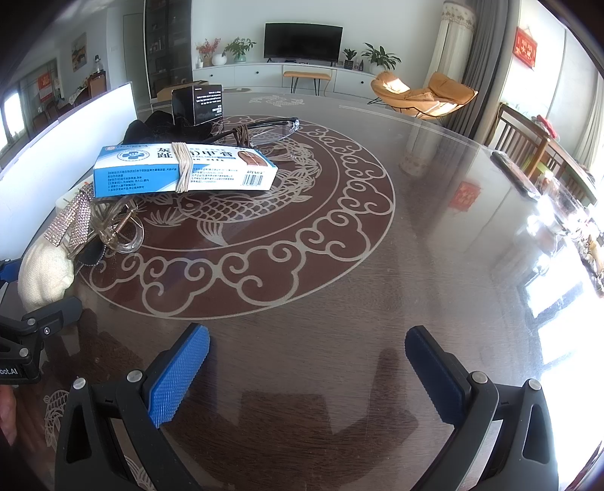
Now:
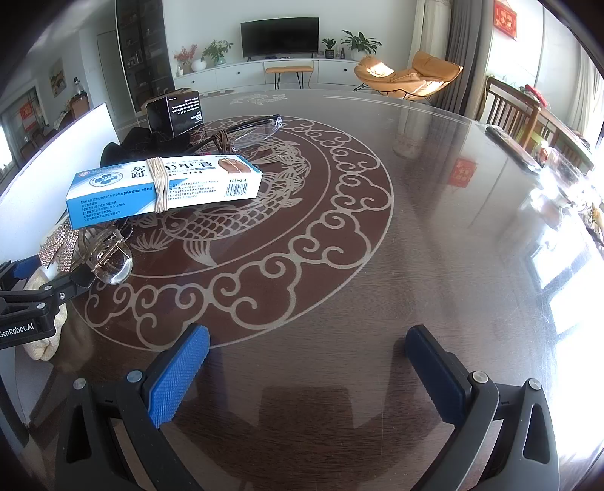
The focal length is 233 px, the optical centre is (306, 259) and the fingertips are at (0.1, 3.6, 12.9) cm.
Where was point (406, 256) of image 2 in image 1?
[401, 257]
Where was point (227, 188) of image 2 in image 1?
[244, 178]
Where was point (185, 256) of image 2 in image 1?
[198, 234]
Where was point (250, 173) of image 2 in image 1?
[266, 167]
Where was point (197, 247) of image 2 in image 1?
[210, 227]
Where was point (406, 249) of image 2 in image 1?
[402, 252]
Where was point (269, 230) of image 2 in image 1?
[279, 220]
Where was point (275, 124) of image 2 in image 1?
[292, 126]
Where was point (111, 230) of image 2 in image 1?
[125, 205]
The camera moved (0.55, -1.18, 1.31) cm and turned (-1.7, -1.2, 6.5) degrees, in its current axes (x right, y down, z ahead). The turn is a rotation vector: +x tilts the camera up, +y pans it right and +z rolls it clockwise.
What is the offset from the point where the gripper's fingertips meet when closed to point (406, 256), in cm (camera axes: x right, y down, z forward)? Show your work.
Same point in image 1: (401, 257)
Lens distortion: small
Without the rotation = (401, 257) rotated by (1.7, 1.2, -6.5) degrees = (406, 239)
Parallax in y = 239 − 256 = -17 px
Pixels from centre = 239 − 259 = -20 px
Depth = (focal length × move down − pixels from centre × move ahead) / parallax = (233 × (-1.18) − (-20) × 1.31) / (-17) = (-274.94 − (-26.2)) / (-17) = -248.74 / (-17) = 14.6 cm
Right of the camera ≈ 6.7 cm
Down from the camera ≈ -0.2 cm
Offset = (right, down, depth) − fingertips = (6.7, -0.2, 14.6) − (0.1, 3.6, 12.9) = (6.6, -3.8, 1.7) cm
Would closing now pinch that exact spot? no
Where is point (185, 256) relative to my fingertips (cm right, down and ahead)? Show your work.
Same point in image 1: (198, 234)
Lens distortion: significant, but it mostly cancels in the depth
Without the rotation = (198, 234) rotated by (1.7, 1.2, -6.5) degrees = (201, 239)
Parallax in y = 239 − 256 = -17 px
Pixels from centre = 239 − 259 = -20 px
Depth = (focal length × move down − pixels from centre × move ahead) / parallax = (233 × (-1.18) − (-20) × 1.31) / (-17) = (-274.94 − (-26.2)) / (-17) = -248.74 / (-17) = 14.6 cm
Right of the camera ≈ -8.3 cm
Down from the camera ≈ -0.2 cm
Offset = (right, down, depth) − fingertips = (-8.3, -0.2, 14.6) − (0.1, 3.6, 12.9) = (-8.4, -3.8, 1.7) cm
Would closing now pinch that exact spot? no
